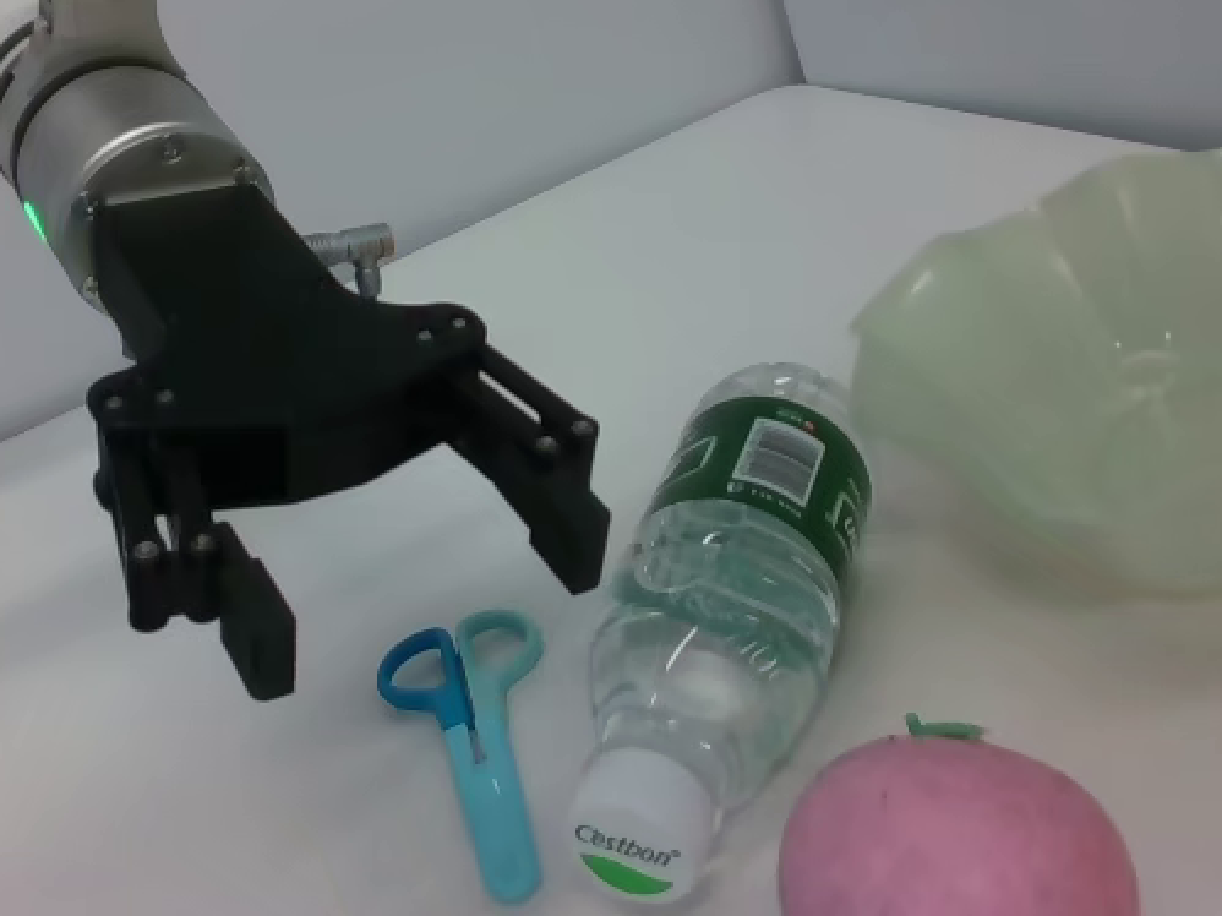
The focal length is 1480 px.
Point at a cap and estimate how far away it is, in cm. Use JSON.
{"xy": [640, 819], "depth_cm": 32.4}
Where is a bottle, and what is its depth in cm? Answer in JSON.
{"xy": [711, 652], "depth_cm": 35.9}
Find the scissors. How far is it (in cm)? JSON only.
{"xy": [466, 701], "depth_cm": 43.8}
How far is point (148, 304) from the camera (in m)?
0.329
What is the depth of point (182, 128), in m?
0.374
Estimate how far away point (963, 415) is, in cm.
43.7
